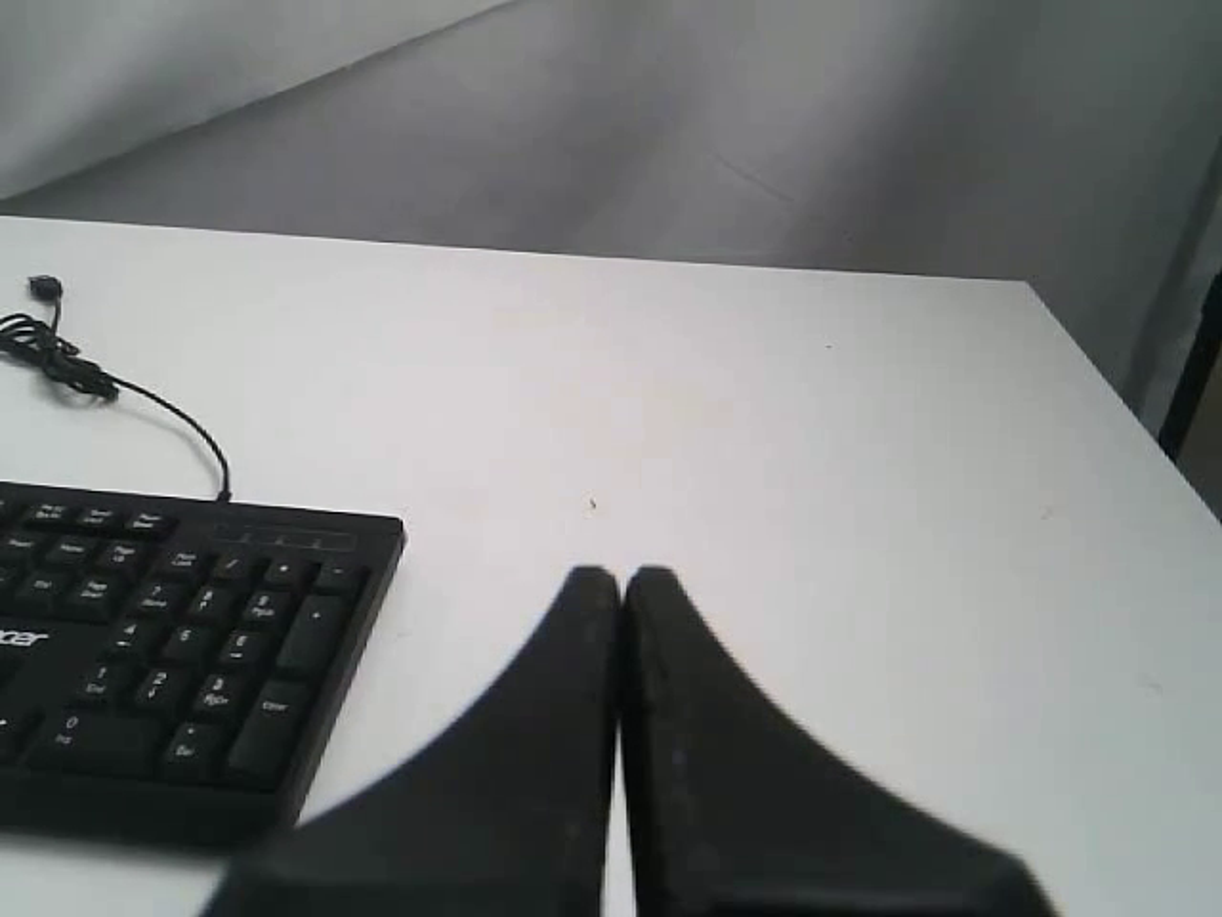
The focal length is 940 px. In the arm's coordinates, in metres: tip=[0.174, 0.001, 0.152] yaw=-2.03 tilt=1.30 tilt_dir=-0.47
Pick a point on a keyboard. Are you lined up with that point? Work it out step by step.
Keyboard: pixel (163, 648)
Going straight down, the gripper lands: below the picture
Offset right in the picture ≈ -0.141 m
Offset up in the picture ≈ 0.136 m
Picture right, in the arm's axes = (cos(yaw), sin(yaw)) = (cos(-2.03), sin(-2.03)) = (-0.443, -0.896)
Picture up, in the arm's axes = (-sin(yaw), cos(yaw)) = (0.896, -0.443)
Move = offset right × picture right + offset up × picture up = -0.141 × (-0.443, -0.896) + 0.136 × (0.896, -0.443) = (0.184, 0.066) m
Target = tip + move = (0.174, 0.001) + (0.184, 0.066) = (0.358, 0.067) m
Distance to move = √(0.184² + 0.066²) = 0.195 m
Lined up (within 0.02 m)? 0.195 ≥ 0.02, so no
